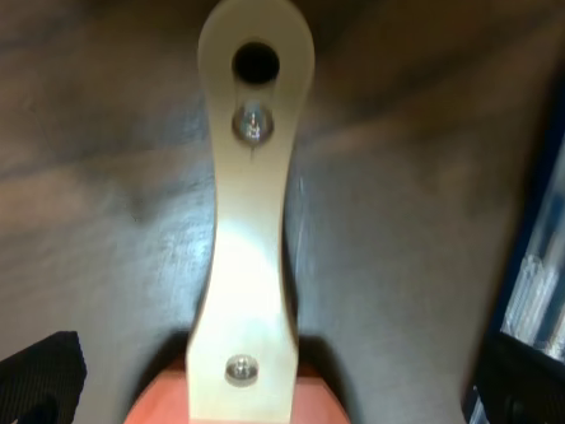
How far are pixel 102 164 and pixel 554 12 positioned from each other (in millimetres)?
119

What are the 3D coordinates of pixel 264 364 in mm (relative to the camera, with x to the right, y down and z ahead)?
(-6, 47, 125)

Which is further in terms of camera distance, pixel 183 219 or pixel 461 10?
pixel 183 219

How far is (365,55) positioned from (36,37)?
0.080 metres

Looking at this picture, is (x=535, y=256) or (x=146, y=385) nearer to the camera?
(x=535, y=256)

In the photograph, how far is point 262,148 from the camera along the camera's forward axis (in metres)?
0.098

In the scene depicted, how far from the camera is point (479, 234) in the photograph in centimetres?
12.3

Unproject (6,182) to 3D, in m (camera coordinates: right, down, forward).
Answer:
(-0.077, -0.008, 0.113)

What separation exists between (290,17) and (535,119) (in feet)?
0.228

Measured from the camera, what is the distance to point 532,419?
76 mm

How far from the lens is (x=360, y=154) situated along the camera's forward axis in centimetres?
11.2

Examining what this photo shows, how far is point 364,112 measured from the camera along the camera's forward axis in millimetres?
107

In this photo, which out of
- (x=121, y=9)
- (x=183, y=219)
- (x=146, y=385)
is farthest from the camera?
(x=146, y=385)

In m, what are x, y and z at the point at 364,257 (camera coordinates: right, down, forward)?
(0.025, 0.014, 0.126)

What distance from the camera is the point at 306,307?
13.3 centimetres

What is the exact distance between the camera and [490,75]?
0.339 ft

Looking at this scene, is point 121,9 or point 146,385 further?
point 146,385

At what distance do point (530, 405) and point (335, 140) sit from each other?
2.82 inches

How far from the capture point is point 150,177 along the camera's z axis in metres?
0.114

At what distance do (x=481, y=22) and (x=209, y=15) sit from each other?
6.4 cm

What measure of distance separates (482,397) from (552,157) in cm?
6.4

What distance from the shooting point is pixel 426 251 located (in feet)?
0.410

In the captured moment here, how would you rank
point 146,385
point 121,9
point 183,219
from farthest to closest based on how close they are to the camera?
1. point 146,385
2. point 183,219
3. point 121,9
